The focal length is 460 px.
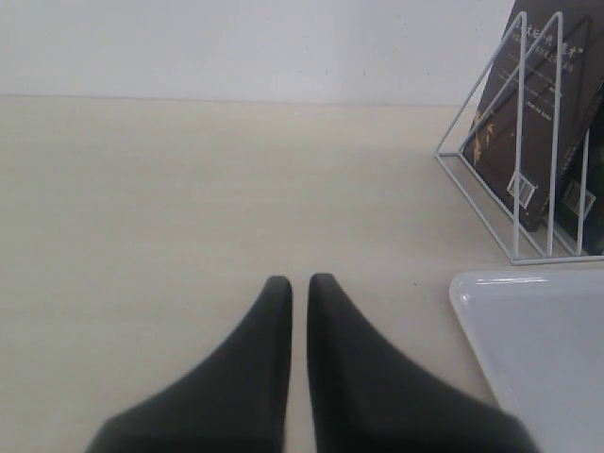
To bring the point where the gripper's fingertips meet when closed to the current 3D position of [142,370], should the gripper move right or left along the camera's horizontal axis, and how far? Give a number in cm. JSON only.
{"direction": "left", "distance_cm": 10.6}

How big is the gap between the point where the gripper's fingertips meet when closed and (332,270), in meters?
0.273

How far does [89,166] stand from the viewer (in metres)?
0.512

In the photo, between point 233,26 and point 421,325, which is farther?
point 233,26

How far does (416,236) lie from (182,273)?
0.215 m

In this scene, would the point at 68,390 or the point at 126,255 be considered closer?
the point at 68,390

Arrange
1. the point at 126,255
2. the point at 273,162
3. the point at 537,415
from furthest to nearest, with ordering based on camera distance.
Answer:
the point at 273,162
the point at 126,255
the point at 537,415

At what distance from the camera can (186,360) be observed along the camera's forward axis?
0.317m

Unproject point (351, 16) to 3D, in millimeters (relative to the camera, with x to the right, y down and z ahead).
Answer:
(68, -249, 616)

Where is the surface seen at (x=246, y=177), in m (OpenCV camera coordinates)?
(-0.059, -0.030, 0.507)

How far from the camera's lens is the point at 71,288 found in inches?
14.47

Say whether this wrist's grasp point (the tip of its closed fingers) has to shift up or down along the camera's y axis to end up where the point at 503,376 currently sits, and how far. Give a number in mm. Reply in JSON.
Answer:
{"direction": "down", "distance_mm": 81}

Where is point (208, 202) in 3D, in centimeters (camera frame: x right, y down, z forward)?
(-9.3, -0.3, 46.7)

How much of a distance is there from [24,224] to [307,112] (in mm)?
378

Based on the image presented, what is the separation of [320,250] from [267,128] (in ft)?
0.816

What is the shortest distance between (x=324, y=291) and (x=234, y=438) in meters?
0.056

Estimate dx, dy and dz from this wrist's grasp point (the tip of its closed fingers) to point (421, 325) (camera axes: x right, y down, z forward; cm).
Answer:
(8.8, 5.7, 22.7)

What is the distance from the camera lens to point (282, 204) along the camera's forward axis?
1.542ft

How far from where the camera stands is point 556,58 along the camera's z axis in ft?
1.348

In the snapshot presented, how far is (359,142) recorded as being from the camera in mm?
591

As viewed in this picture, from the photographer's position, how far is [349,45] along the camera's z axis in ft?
2.090

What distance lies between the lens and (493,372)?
1.017ft

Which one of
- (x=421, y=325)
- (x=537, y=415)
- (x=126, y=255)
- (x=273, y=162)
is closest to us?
(x=537, y=415)

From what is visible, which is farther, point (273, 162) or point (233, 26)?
point (233, 26)

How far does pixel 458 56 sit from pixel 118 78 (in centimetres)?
47.4

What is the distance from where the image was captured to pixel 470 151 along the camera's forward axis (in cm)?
54.6

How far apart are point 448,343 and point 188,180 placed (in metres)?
0.307
